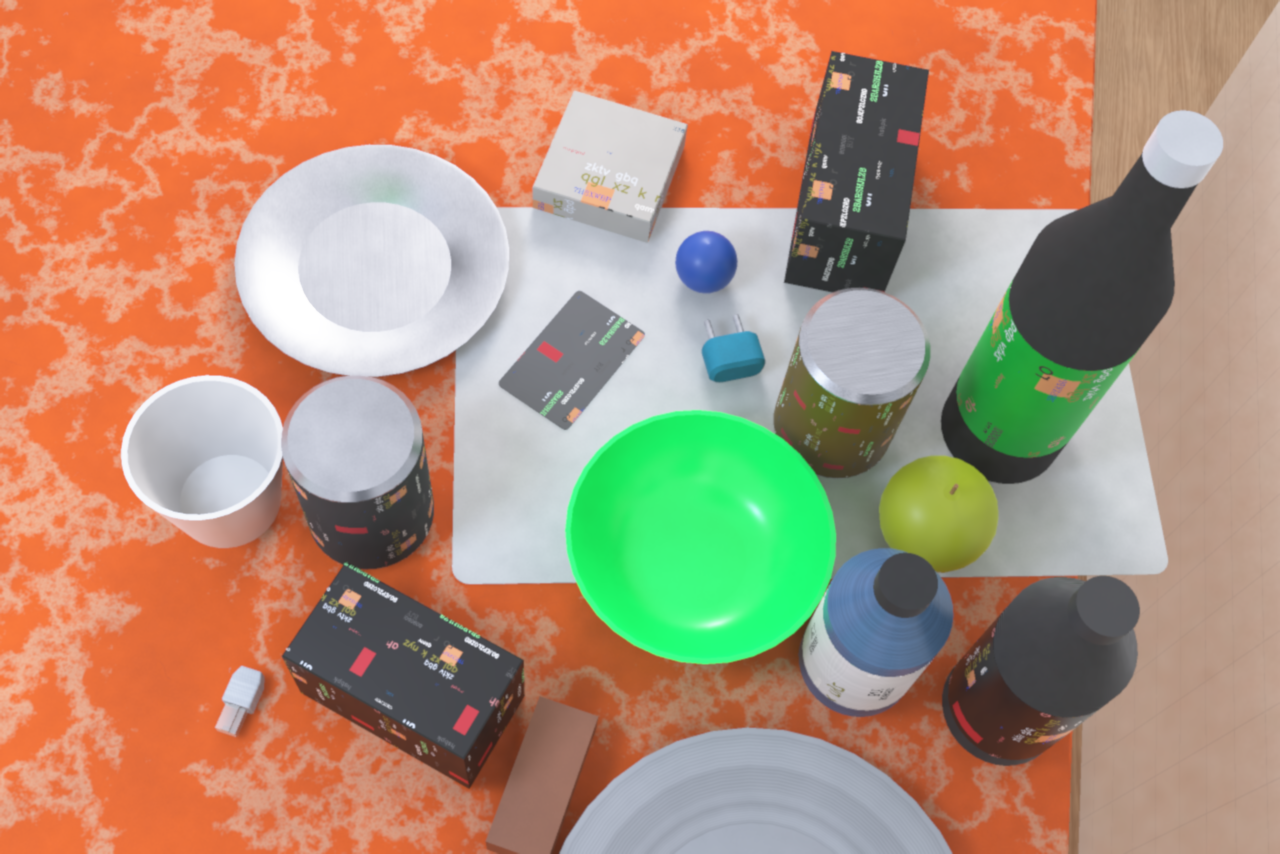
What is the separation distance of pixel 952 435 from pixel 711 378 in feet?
0.50

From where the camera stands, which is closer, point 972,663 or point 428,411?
point 972,663

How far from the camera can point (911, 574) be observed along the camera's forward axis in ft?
2.44

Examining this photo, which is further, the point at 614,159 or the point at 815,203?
the point at 614,159

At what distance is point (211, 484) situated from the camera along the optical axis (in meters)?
0.88

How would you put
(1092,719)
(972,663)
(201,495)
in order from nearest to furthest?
(972,663) → (201,495) → (1092,719)

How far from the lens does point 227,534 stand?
83.8 centimetres

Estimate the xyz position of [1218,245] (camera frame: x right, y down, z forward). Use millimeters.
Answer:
(578, -181, 1492)

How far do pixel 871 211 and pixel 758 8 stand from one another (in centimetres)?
24.0

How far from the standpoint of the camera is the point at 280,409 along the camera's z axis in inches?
35.86

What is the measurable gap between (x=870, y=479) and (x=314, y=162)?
0.41 meters

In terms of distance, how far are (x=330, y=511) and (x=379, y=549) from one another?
5.9 cm

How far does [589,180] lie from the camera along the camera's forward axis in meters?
0.97

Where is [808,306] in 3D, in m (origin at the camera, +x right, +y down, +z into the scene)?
(0.109, -0.078, 0.965)

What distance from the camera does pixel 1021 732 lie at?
2.566 ft

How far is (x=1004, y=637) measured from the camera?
743 millimetres

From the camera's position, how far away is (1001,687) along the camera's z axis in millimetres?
759
